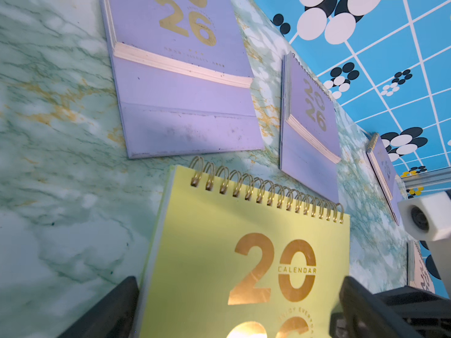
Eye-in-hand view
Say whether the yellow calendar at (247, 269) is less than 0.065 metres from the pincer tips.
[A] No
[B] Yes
[B] Yes
